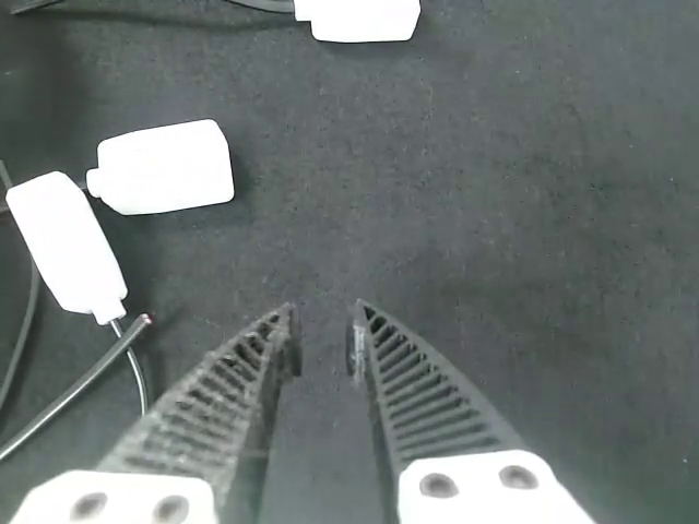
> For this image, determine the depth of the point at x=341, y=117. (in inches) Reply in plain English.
That's 8.9 inches.
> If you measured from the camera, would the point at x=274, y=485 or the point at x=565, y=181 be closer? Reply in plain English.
The point at x=274, y=485, I think.
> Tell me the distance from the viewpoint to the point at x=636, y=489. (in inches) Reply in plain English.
It's about 7.9 inches away.
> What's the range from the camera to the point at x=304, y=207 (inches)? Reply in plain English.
8.4 inches from the camera.
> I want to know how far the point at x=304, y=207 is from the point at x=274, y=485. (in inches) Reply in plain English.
Roughly 4.4 inches in a straight line.
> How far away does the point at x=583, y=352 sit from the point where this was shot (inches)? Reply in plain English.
It's roughly 8.3 inches from the lens.
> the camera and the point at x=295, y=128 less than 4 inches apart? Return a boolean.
false
